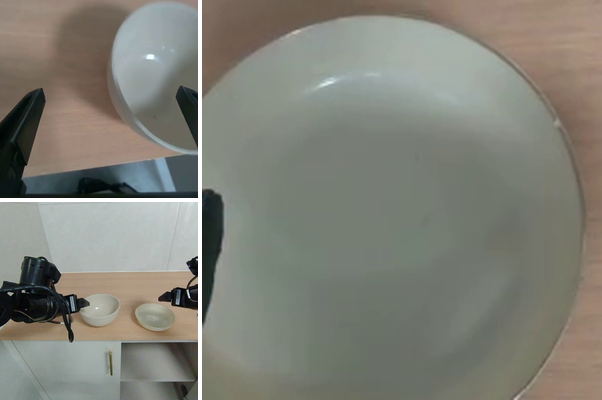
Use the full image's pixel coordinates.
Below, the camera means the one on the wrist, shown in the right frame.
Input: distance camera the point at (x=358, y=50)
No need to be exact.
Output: 10 inches
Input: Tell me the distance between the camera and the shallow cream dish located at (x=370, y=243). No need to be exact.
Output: 9 inches
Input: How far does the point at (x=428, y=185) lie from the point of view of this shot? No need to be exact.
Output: 9 inches
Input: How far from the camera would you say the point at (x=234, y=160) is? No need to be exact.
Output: 10 inches
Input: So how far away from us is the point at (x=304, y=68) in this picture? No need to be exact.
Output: 10 inches
